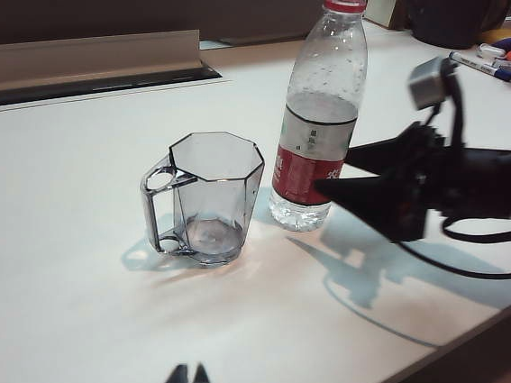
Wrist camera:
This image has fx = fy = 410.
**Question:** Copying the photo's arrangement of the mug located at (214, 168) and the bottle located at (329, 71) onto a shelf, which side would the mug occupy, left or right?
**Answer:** Left.

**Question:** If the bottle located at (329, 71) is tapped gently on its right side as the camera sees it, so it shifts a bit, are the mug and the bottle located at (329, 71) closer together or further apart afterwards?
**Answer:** Closer together.

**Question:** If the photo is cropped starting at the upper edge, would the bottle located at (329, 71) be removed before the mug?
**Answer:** Yes.

